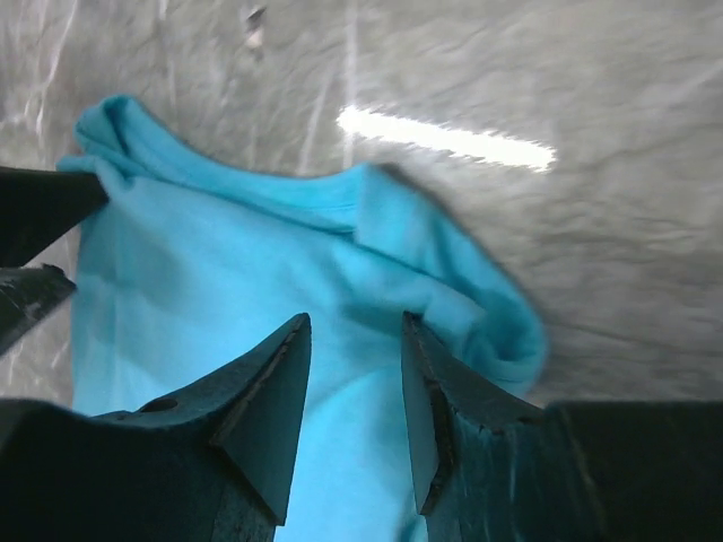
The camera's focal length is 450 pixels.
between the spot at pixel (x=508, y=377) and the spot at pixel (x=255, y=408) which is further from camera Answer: The spot at pixel (x=508, y=377) sits farther back.
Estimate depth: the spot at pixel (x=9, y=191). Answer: 21.6 cm, roughly.
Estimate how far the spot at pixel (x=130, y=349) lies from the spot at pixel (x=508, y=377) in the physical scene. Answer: Around 20.2 cm, point to point.
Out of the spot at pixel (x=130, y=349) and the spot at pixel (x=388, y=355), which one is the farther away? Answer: Farther: the spot at pixel (x=130, y=349)
